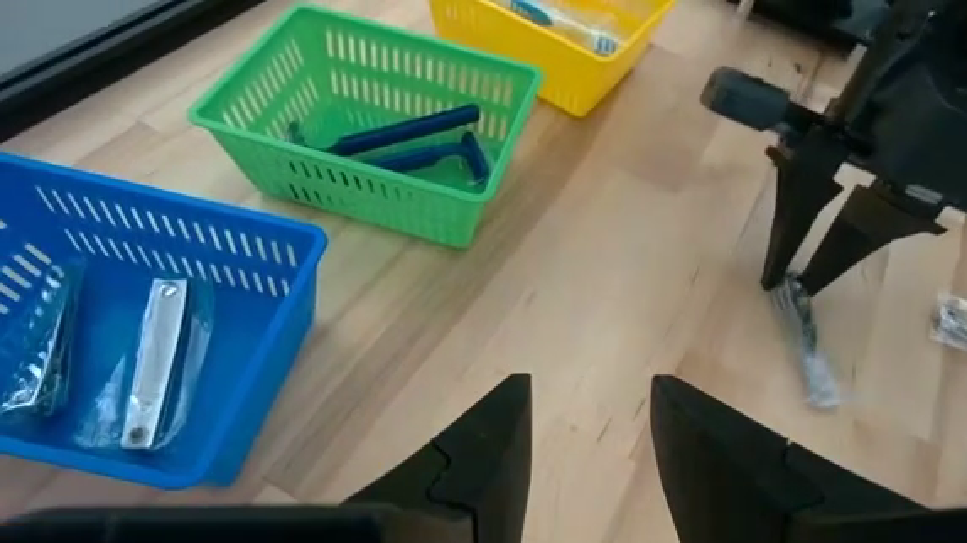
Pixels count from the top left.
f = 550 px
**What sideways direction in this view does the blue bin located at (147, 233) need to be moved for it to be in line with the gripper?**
Right.

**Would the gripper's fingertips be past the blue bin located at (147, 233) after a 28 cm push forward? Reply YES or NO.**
YES.

